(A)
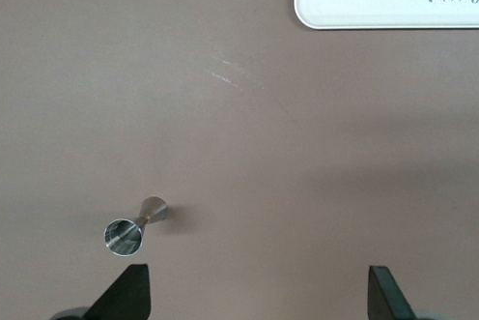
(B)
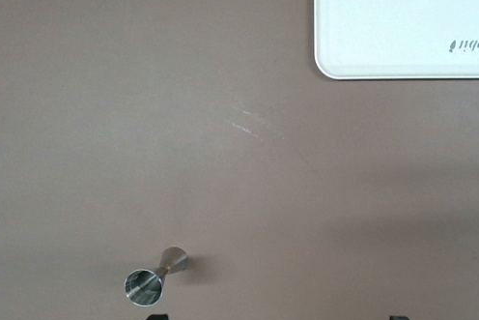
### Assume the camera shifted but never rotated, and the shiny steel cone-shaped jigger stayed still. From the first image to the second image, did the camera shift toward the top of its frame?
Yes

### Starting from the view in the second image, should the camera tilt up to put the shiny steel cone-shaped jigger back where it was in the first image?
No

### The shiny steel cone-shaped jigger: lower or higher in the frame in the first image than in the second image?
Higher

